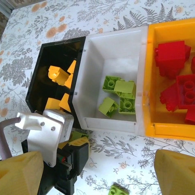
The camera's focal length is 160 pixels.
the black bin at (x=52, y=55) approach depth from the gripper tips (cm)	32.4
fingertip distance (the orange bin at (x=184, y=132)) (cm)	18.3
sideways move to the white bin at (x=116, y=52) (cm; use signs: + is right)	4.2
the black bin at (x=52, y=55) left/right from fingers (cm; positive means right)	-10.5
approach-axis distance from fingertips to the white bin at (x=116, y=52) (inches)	10.9
